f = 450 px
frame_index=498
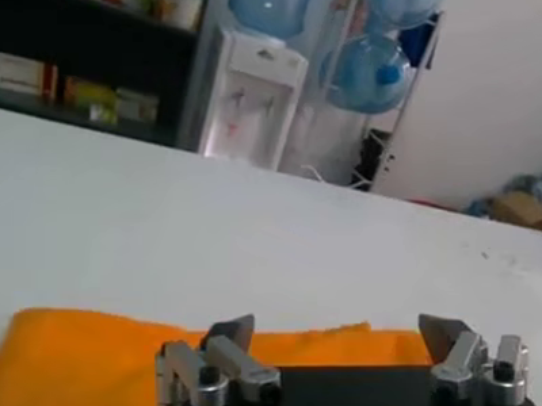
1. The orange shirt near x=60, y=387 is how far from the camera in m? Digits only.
0.24
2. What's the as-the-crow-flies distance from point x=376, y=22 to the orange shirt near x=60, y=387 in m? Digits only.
1.64
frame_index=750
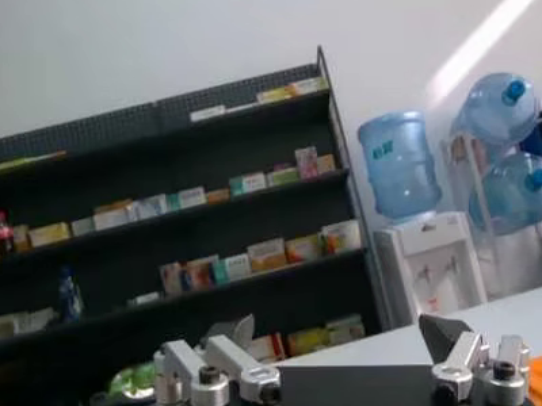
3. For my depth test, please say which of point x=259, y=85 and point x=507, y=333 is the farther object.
point x=259, y=85
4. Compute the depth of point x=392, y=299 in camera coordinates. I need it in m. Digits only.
1.75
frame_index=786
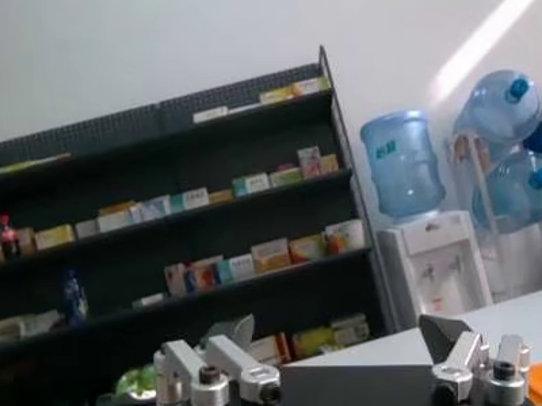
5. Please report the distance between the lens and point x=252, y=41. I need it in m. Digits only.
2.01
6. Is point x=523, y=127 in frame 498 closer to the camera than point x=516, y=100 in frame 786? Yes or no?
no
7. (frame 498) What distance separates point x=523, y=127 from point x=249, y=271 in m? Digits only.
2.32
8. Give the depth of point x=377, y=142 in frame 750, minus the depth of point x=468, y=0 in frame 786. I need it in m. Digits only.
-0.30
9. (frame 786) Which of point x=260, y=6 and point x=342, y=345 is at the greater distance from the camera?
point x=260, y=6
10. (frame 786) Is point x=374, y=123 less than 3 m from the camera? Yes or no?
yes
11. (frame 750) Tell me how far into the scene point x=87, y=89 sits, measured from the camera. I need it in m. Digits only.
2.04
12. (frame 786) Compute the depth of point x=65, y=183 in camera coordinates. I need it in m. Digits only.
2.01
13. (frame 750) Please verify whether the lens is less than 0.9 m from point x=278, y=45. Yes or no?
no
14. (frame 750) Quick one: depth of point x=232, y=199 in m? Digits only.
1.79
